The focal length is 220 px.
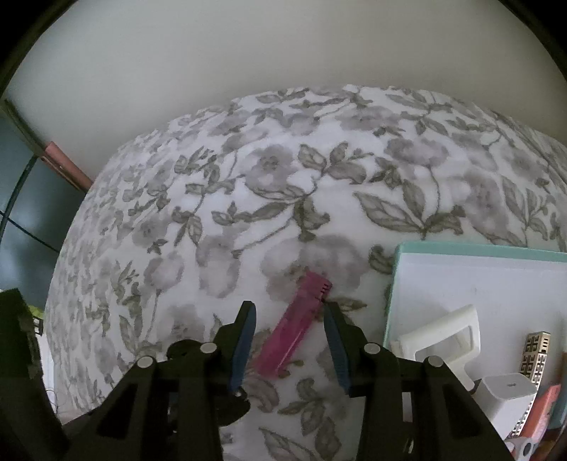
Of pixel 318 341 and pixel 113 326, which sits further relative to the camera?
pixel 113 326

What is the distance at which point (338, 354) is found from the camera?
0.245ft

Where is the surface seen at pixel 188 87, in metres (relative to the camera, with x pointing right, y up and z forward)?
(-0.220, 0.361, 0.349)

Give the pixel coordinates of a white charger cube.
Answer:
[507, 394]

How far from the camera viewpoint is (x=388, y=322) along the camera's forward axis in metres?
0.103

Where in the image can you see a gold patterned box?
(537, 351)

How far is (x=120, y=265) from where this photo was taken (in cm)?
24.1

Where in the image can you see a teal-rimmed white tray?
(478,270)

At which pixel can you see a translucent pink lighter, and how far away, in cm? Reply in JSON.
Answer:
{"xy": [296, 326], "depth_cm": 14.1}

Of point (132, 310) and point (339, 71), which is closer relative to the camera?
point (132, 310)

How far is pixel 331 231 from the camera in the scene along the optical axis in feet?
0.549

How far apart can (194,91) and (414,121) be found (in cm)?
44.1

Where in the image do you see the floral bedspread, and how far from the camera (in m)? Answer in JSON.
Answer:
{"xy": [248, 199], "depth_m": 0.209}

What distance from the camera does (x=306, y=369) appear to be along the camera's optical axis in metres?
0.132

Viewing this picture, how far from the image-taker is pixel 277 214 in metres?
0.190

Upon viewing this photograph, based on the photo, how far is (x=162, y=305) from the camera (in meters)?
0.190

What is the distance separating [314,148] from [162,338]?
0.247m

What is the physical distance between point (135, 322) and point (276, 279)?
0.578 ft

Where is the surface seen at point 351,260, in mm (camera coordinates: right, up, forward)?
(46, -8, 153)

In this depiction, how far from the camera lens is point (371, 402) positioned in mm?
45

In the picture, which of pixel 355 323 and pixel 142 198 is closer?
pixel 355 323

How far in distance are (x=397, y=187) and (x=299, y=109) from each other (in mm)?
184
